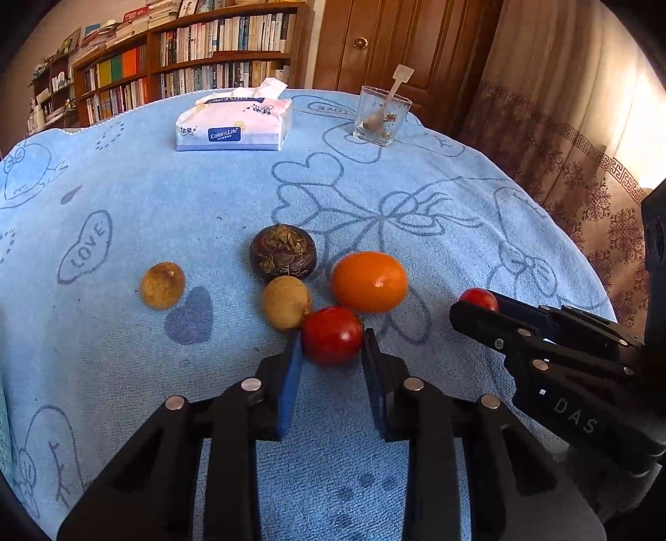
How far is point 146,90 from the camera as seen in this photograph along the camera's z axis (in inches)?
33.86

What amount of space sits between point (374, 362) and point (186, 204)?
0.18 metres

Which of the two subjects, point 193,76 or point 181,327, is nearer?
point 181,327

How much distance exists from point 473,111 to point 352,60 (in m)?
0.64

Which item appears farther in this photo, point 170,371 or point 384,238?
point 384,238

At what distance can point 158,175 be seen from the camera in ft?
0.66

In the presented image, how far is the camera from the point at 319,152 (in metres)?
0.26

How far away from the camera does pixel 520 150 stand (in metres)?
0.71

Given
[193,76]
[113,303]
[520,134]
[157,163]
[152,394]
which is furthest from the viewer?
[193,76]

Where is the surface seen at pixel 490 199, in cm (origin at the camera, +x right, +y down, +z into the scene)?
(18.9, -8.7, 25.1)

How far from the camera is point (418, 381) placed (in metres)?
0.08

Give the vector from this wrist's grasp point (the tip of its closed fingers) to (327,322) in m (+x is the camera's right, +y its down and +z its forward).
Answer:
(-0.001, -0.013, -0.017)

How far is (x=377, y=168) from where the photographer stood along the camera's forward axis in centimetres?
26.1

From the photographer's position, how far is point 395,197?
0.761ft

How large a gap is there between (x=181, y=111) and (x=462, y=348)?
47.0cm

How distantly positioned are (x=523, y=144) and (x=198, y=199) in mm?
1080

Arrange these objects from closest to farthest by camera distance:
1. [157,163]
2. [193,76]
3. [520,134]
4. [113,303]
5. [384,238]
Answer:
[113,303]
[384,238]
[157,163]
[520,134]
[193,76]

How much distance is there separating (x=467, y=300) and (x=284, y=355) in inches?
4.16

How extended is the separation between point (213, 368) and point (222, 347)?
0.01 metres

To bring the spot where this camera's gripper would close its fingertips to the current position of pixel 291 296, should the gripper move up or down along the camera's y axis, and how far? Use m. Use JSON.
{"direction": "up", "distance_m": 0.023}

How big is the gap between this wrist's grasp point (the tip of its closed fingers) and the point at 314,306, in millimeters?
22

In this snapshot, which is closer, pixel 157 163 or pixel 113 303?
pixel 113 303

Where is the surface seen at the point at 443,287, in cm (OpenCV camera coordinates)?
(8.0, 1.0, 16.8)

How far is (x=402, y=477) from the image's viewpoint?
0.292ft

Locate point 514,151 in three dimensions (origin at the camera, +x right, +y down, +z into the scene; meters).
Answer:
(0.729, -0.479, 0.733)

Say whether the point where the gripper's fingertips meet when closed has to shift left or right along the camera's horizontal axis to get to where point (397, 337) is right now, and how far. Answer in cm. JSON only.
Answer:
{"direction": "right", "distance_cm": 3.8}

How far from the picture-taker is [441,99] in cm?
102.1
